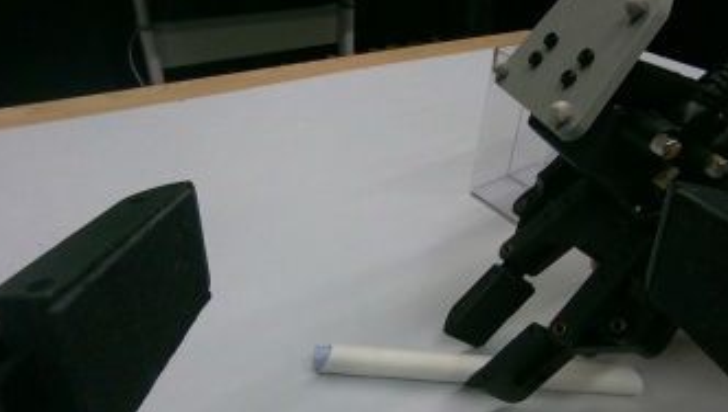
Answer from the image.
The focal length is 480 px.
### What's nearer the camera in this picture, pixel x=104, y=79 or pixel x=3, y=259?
Pixel x=3, y=259.

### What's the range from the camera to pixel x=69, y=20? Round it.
Around 62 inches.

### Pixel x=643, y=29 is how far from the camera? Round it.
Around 5 inches.

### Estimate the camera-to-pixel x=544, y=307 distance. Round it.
Around 10 inches.

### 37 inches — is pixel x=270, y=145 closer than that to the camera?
Yes.

